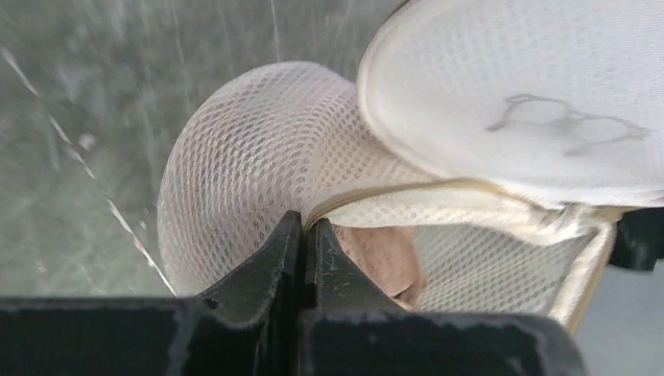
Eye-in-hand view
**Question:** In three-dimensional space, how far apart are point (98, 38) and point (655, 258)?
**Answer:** ~478mm

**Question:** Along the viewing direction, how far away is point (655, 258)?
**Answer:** ~406mm

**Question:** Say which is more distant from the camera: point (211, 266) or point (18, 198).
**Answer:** Point (18, 198)

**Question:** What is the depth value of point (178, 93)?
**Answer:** ~293mm

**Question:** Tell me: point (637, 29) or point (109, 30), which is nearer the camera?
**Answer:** Point (637, 29)

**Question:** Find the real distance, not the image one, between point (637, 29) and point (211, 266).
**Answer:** ~156mm

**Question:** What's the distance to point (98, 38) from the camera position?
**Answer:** ~264mm

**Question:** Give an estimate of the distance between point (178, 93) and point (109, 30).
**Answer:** ~54mm

